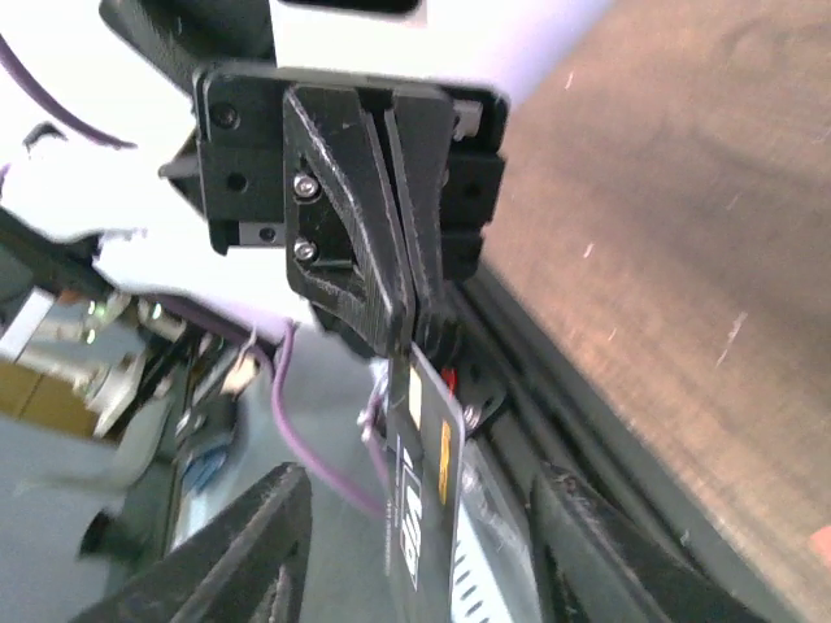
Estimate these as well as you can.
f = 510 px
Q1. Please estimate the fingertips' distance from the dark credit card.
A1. 16 mm

